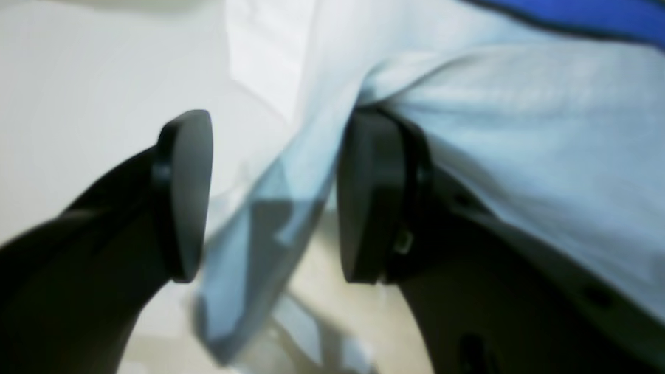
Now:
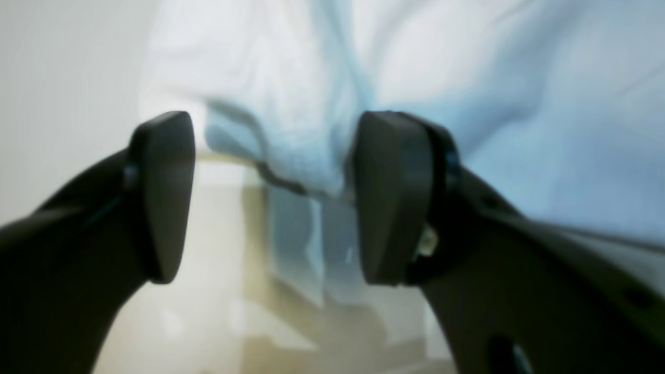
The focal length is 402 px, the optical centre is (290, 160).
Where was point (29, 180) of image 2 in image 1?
out of view
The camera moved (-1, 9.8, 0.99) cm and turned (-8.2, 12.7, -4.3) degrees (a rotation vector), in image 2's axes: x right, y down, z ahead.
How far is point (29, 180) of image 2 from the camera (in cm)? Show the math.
Same point in image 1: out of view, so can't triangulate
Estimated depth ≈ 16.0 cm
